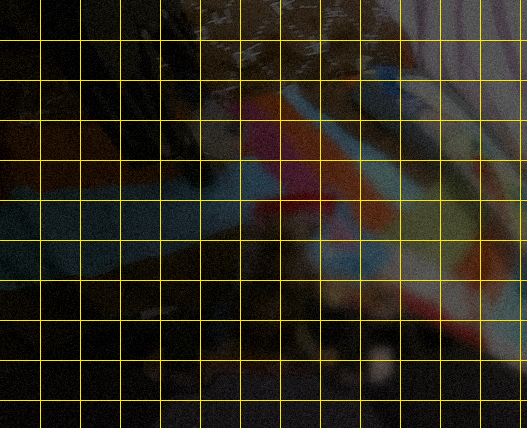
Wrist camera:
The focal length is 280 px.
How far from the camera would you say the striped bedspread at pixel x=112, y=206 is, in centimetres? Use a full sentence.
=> The range from the camera to the striped bedspread at pixel x=112, y=206 is 16.7 cm.
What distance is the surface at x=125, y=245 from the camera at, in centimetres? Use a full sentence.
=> The surface at x=125, y=245 has a depth from the camera of 15.6 cm.
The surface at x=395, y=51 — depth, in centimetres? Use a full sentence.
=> In camera coordinates, the surface at x=395, y=51 has a depth of 37.5 cm.
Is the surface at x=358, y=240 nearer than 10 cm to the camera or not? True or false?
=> false
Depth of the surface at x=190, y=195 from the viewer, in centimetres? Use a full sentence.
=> The surface at x=190, y=195 lies at roughly 20.7 cm from the camera.
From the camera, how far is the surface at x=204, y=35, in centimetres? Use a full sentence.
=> From the lens, the surface at x=204, y=35 is about 28.3 cm away.
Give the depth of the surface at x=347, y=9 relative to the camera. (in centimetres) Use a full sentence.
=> In camera coordinates, the surface at x=347, y=9 has a depth of 32.1 cm.
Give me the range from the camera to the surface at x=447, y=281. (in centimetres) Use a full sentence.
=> Measured from the camera, the surface at x=447, y=281 is 22.4 cm away.
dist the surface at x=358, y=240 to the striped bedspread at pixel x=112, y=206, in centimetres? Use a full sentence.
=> The vector from the surface at x=358, y=240 to the striped bedspread at pixel x=112, y=206 has a length of 19.3 cm.
